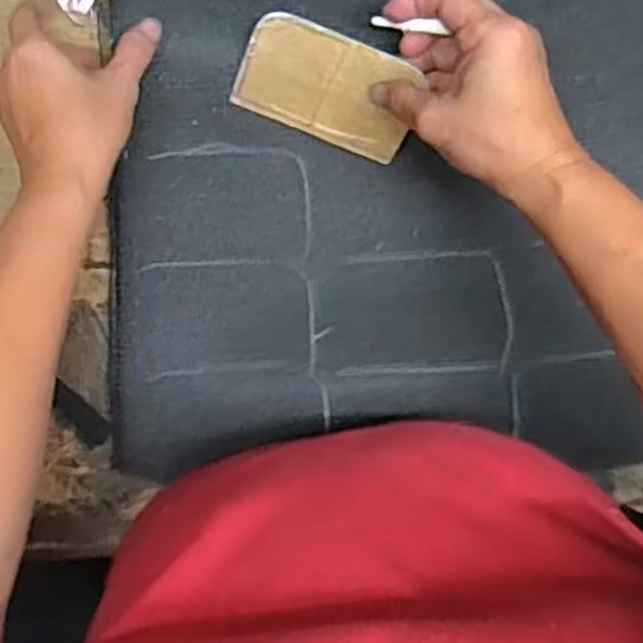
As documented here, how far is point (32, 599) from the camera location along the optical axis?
0.565m

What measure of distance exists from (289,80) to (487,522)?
0.821 ft

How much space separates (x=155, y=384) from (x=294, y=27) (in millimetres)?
218

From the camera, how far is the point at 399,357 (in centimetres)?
46.9

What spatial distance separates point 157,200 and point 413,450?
7.85 inches

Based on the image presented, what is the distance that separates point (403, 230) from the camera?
18.65 inches

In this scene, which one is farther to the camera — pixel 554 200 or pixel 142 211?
pixel 142 211

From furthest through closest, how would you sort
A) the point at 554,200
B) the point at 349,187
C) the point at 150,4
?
the point at 349,187
the point at 150,4
the point at 554,200

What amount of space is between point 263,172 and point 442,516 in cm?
21.9

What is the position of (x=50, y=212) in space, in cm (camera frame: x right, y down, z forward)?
(-12.3, -4.9, 33.9)

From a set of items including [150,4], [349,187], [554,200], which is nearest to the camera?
[554,200]

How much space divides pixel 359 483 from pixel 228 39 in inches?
9.94

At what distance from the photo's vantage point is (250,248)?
1.518ft

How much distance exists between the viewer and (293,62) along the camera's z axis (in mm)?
433

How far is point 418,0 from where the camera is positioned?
1.328 feet

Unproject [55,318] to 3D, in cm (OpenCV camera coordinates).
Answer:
(-12.0, -0.1, 34.2)

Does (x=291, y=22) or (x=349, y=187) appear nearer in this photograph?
(x=291, y=22)

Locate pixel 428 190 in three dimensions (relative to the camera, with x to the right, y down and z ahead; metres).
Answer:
(0.061, -0.080, 0.477)

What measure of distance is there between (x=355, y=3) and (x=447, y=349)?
0.205 meters

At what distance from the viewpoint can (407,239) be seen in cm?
47.4

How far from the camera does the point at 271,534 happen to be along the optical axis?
32.8 cm

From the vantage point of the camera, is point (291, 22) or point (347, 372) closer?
point (291, 22)

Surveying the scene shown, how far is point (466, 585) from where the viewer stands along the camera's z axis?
11.88 inches
